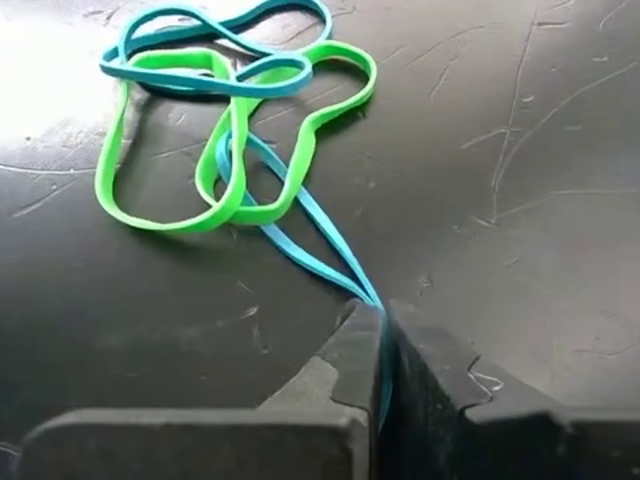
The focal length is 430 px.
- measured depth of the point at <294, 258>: 118 mm.
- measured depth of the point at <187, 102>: 144 mm.
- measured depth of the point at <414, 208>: 119 mm.
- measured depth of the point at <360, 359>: 72 mm.
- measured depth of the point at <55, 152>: 137 mm.
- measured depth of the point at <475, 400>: 58 mm.
